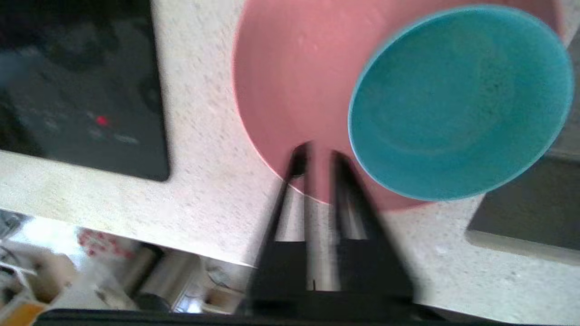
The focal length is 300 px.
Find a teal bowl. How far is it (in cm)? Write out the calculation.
Position in the image: (458, 99)
Edges: (417, 22), (505, 183)
Span in the image = √((505 − 417)² + (183 − 22)²) = 183 px
Physical span ≈ 11.4 cm
Distance = focal length × physical span / span in the image = 300 × 11.4 / 183 = 18.7 cm
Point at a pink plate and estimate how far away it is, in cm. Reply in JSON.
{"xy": [280, 90], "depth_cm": 22.4}
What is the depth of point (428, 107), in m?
0.210
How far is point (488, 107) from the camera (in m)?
0.201
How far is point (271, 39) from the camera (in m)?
0.206
